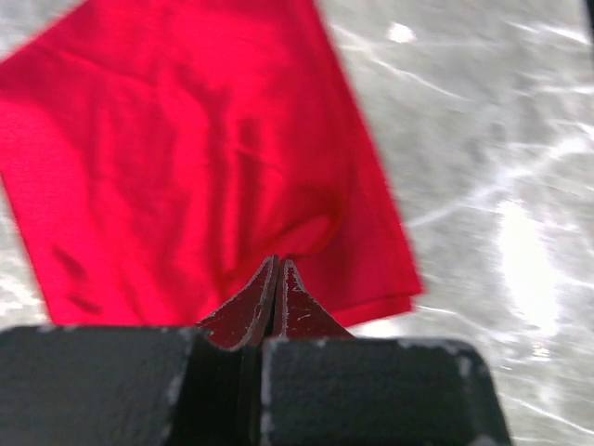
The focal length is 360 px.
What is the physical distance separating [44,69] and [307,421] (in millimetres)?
291

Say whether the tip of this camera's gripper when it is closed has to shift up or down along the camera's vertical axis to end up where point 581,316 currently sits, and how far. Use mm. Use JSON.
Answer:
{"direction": "down", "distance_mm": 25}

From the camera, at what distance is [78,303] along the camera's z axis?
0.25 metres

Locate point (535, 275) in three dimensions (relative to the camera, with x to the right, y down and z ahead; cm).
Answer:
(11.4, 2.4, 17.1)

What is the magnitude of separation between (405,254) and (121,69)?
0.20 meters

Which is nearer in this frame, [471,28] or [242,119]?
[471,28]

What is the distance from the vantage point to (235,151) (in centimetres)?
20.6

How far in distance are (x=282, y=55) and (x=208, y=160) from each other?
7.1 centimetres

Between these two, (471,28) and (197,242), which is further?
(197,242)

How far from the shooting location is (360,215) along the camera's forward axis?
0.19 metres

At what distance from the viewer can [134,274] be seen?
0.24 m

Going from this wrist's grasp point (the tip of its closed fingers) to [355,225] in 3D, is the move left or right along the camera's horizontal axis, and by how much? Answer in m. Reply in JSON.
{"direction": "right", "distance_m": 0.037}

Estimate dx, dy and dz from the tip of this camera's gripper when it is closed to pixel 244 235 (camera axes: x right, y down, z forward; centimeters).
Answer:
(-2.4, -1.2, 6.0)

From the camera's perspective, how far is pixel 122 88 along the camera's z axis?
221mm

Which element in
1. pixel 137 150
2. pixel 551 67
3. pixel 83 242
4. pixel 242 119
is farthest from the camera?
pixel 83 242

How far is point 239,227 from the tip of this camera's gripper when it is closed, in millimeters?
68

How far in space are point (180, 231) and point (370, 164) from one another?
4.72 inches

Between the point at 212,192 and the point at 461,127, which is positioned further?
the point at 212,192

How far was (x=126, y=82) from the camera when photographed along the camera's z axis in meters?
0.22

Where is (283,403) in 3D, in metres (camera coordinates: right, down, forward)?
(-0.001, 0.015, 0.030)

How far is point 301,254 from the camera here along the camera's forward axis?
201 millimetres

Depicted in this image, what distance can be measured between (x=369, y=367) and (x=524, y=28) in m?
0.19

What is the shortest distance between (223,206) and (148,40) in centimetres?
10.8

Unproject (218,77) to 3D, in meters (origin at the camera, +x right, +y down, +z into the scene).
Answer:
(-0.043, -0.083, 0.203)

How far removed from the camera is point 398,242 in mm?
186

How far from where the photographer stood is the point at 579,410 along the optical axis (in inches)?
6.81

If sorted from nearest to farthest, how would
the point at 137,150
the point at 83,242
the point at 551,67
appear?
the point at 551,67
the point at 137,150
the point at 83,242
